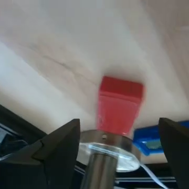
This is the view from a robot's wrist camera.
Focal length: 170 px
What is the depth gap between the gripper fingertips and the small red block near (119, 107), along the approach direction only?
Roughly 35 mm
